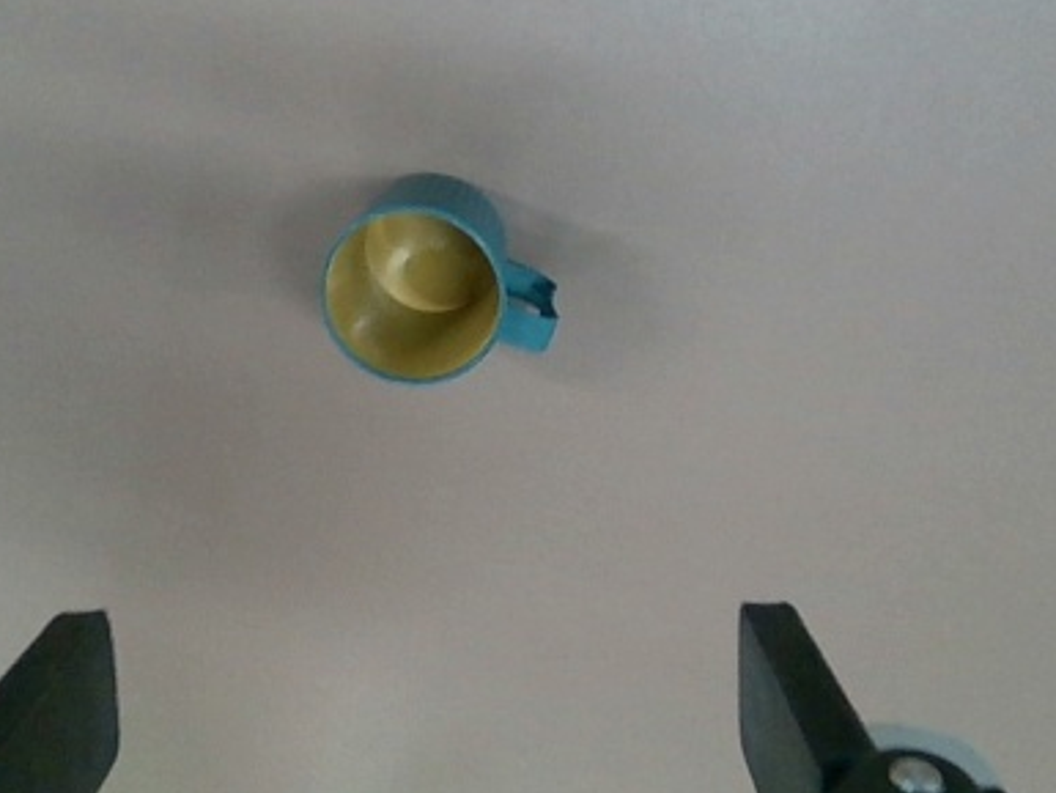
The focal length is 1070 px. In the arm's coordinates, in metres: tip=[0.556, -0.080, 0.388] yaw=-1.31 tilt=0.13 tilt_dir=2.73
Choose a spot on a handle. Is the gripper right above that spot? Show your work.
Handle: pixel (530, 316)
Going straight down, the gripper lands at: (530, 192)
Error right in the picture ≈ 0.003 m
Error up in the picture ≈ -0.047 m
Picture right, in the arm's axes = (cos(yaw), sin(yaw)) = (cos(-1.31), sin(-1.31)) = (0.258, -0.966)
Picture up, in the arm's axes = (-sin(yaw), cos(yaw)) = (0.966, 0.258)
Move = error right × picture right + error up × picture up = 0.003 × (0.258, -0.966) + (-0.047) × (0.966, 0.258) = (-0.045, -0.015) m
New position = tip + move = (0.556, -0.080) + (-0.045, -0.015) = (0.511, -0.095) m
Length of the move = √((-0.045)² + (-0.015)²) = 0.047 m
Lined up (within 0.02 m)? 0.047 ≥ 0.02, so no
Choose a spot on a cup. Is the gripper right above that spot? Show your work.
Cup: pixel (421, 292)
Going straight down, the gripper lands at: (530, 192)
Error right in the picture ≈ -0.056 m
Error up in the picture ≈ -0.051 m
Picture right, in the arm's axes = (cos(yaw), sin(yaw)) = (cos(-1.31), sin(-1.31)) = (0.258, -0.966)
Picture up, in the arm's axes = (-sin(yaw), cos(yaw)) = (0.966, 0.258)
Move = error right × picture right + error up × picture up = -0.056 × (0.258, -0.966) + (-0.051) × (0.966, 0.258) = (-0.064, 0.041) m
New position = tip + move = (0.556, -0.080) + (-0.064, 0.041) = (0.492, -0.039) m
Length of the move = √((-0.064)² + 0.041²) = 0.076 m
Lined up (within 0.02 m)? 0.076 ≥ 0.02, so no
